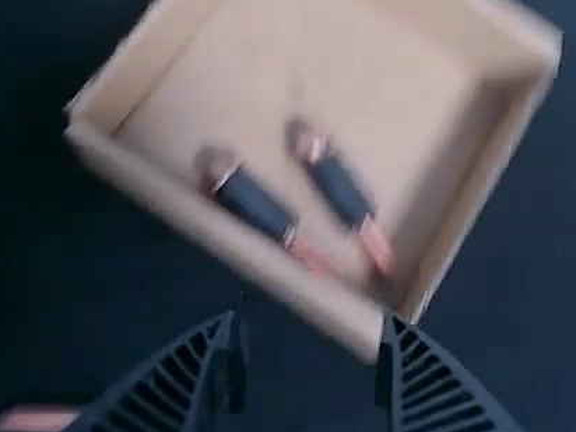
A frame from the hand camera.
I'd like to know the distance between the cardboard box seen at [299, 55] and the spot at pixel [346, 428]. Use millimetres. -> around 177mm
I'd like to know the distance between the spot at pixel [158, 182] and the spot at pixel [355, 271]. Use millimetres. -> around 97mm
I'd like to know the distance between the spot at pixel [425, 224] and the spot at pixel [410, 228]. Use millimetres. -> around 8mm
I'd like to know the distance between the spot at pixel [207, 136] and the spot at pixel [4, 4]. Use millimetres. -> around 114mm
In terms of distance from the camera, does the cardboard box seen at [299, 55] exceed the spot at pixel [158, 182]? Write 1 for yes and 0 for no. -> 1
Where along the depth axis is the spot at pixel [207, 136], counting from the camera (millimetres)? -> around 294mm
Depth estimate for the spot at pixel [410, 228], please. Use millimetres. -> around 295mm
